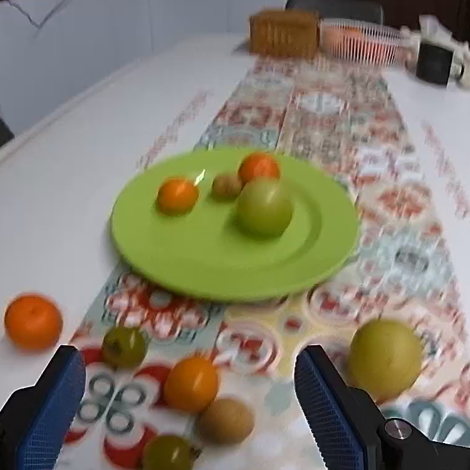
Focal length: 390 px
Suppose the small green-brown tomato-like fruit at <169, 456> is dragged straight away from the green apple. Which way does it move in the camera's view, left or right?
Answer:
left
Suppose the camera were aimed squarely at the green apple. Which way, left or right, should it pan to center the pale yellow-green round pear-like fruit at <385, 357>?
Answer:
right
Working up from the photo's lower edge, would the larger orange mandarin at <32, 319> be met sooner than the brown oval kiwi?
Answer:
no
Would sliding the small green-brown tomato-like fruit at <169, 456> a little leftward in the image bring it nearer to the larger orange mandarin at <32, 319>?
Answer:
yes
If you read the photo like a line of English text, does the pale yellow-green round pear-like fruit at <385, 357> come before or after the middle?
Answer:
after
